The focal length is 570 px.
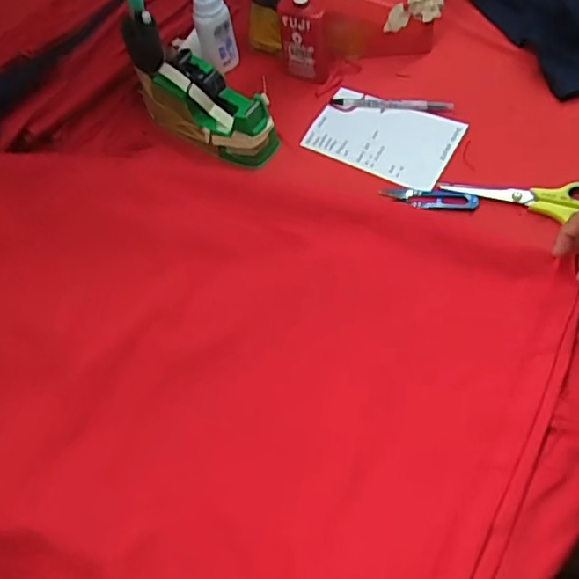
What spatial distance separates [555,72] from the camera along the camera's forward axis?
70.1 centimetres

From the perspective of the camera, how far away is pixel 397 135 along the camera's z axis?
66.8cm

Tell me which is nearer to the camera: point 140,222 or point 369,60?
point 140,222

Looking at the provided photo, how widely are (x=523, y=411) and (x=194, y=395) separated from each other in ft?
0.964

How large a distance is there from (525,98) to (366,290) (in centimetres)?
31.8

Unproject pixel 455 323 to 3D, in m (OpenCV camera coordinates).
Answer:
(0.157, 0.032, 0.542)

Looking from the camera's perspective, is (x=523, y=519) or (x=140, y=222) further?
(x=140, y=222)

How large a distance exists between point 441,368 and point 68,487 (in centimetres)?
34.3

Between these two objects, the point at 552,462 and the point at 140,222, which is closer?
the point at 552,462

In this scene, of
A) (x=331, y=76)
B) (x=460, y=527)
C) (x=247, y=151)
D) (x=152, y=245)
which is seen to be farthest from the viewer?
(x=331, y=76)

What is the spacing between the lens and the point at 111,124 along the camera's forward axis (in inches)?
26.63

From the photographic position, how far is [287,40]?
68.2cm

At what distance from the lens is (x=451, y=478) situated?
476 millimetres

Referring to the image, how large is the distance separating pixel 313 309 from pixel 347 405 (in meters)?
0.099

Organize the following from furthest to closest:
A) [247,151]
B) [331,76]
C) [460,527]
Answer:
[331,76] > [247,151] > [460,527]

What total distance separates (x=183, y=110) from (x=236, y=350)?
0.964 feet

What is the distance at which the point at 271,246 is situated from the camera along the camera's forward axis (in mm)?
587

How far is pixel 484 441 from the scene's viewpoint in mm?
488

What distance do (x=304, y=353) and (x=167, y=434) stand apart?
14.7cm

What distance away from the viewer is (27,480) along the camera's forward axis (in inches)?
19.16

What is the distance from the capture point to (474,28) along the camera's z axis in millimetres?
721

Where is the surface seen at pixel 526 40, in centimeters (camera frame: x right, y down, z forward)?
(28.6, -30.0, 69.0)

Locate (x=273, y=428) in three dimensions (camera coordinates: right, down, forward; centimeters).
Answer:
(-1.5, 12.7, 52.3)
